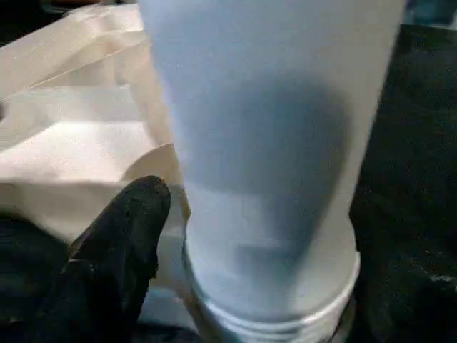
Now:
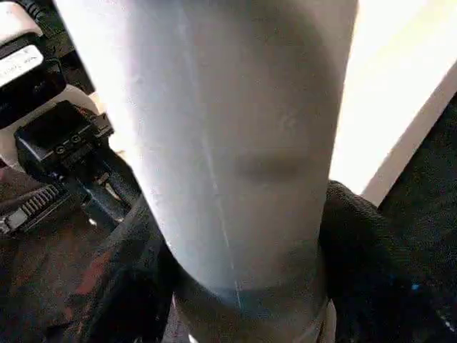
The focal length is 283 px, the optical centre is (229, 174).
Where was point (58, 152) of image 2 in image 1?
out of view
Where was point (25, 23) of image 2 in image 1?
out of view
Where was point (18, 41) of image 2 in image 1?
out of view
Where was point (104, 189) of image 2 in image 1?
out of view
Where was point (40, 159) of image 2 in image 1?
out of view
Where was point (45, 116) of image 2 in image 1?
out of view
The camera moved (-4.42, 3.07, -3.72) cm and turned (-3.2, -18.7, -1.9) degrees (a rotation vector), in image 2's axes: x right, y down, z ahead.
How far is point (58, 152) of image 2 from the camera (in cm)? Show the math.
In image 1: out of view, so can't triangulate
Depth by eye ≈ 18.6 cm
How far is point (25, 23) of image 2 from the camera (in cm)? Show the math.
In image 1: out of view, so can't triangulate
Depth by eye ≈ 14.4 cm
